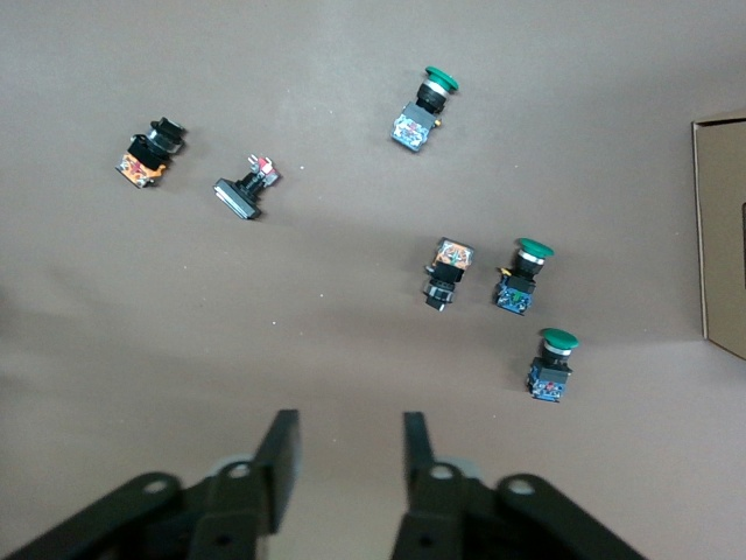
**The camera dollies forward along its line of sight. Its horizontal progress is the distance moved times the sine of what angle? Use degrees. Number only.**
14

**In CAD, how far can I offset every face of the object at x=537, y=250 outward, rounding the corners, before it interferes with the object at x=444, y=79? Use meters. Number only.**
0.167

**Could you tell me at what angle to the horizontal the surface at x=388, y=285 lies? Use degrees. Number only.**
0

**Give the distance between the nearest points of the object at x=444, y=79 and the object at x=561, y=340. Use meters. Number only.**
0.277

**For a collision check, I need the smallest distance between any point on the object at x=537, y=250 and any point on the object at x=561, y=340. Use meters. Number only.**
0.089

